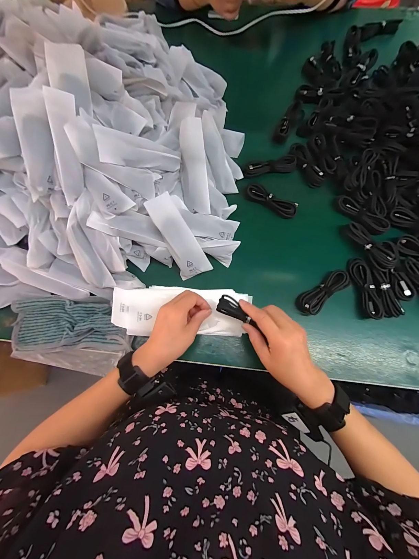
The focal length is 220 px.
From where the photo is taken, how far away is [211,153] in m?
0.443

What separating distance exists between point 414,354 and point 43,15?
895 millimetres

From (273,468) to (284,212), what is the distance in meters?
0.413

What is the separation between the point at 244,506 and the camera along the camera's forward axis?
0.183 meters

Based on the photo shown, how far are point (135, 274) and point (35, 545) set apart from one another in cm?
34.6

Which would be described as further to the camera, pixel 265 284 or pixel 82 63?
pixel 265 284

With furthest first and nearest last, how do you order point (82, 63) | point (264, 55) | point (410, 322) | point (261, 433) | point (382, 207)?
point (264, 55) → point (382, 207) → point (410, 322) → point (82, 63) → point (261, 433)

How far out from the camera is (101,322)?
1.253ft

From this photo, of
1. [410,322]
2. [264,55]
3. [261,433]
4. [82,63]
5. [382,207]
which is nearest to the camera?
[261,433]

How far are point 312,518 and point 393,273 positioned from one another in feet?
1.296

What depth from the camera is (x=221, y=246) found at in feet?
1.372

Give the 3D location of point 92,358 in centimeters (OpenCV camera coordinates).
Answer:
(-20.5, 13.9, 39.3)

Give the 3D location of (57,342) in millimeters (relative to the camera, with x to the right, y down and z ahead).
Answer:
(-267, 111, 395)

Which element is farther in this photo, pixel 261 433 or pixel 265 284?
pixel 265 284

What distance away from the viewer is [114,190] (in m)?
0.361

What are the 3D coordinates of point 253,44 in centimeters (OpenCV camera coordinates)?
(14.4, -77.4, 73.9)

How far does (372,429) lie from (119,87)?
639 millimetres

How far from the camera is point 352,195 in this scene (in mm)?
466

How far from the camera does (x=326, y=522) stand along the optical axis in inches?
7.40

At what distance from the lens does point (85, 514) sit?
173 mm

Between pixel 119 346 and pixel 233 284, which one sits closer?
pixel 119 346

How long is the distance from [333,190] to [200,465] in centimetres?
53.9

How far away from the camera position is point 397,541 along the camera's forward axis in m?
0.202
